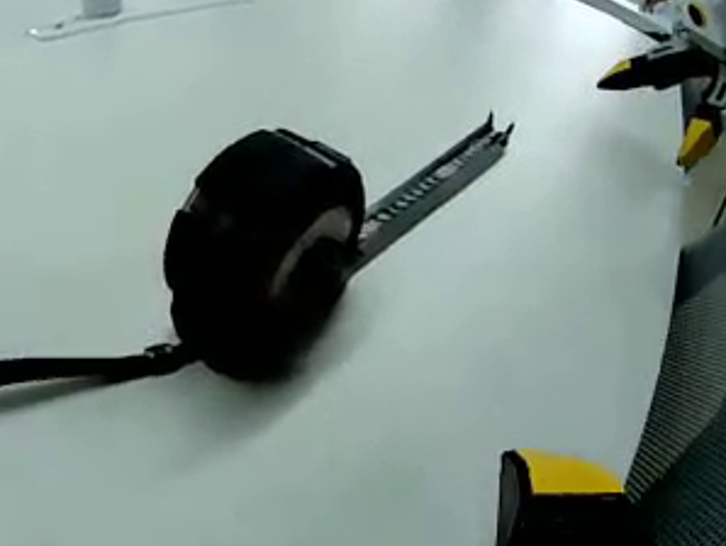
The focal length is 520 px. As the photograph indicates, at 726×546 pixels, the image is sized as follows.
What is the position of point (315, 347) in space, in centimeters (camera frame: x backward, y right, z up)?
(-23.4, -2.1, -3.4)

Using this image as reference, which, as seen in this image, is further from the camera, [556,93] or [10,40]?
[556,93]

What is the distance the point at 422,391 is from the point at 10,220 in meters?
0.23

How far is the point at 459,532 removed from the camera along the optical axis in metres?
0.19

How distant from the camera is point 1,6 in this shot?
47.3cm

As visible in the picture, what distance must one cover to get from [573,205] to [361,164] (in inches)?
7.34

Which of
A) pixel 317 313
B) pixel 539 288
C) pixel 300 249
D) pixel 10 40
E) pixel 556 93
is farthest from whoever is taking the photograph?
pixel 556 93

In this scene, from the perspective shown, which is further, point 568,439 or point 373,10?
point 373,10

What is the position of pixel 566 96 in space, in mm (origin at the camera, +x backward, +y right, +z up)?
(-621, 283, 219)

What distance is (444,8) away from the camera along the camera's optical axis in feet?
2.71

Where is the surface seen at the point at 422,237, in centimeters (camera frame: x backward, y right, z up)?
(-32.2, 3.8, 2.1)

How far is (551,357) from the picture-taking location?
27.8 centimetres

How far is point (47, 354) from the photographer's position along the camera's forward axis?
18.5 centimetres

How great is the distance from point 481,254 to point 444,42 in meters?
0.44

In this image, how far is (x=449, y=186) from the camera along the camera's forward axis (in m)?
0.34

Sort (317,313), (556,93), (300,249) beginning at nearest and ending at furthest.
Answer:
(300,249)
(317,313)
(556,93)

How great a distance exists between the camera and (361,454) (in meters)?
0.20

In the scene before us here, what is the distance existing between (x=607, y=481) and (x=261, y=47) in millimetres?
499

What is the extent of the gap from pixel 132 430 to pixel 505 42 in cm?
77.6

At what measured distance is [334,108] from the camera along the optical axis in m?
0.42

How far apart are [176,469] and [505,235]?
0.853 ft

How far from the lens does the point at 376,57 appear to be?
53.9 centimetres

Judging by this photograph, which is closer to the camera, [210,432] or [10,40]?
[210,432]
